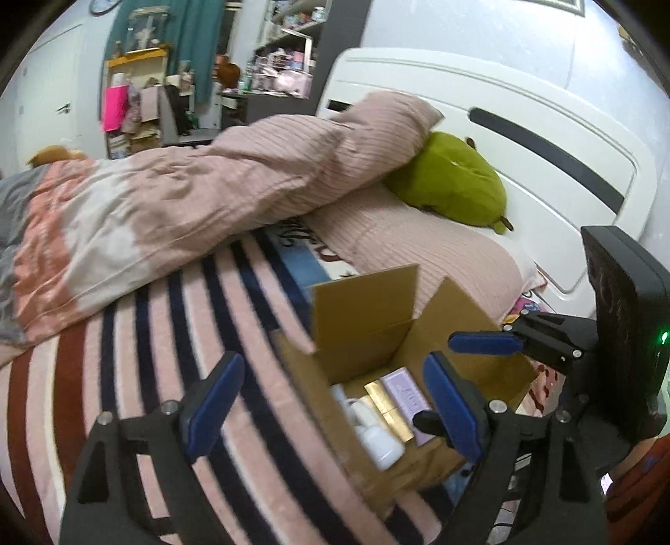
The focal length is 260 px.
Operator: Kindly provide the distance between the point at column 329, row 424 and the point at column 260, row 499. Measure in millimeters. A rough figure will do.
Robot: 175
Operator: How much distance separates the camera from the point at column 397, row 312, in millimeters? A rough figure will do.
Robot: 279
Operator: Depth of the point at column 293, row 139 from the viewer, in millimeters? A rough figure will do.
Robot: 405
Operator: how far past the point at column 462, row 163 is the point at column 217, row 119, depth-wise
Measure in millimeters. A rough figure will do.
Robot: 1501
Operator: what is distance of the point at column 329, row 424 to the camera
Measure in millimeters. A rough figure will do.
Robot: 141
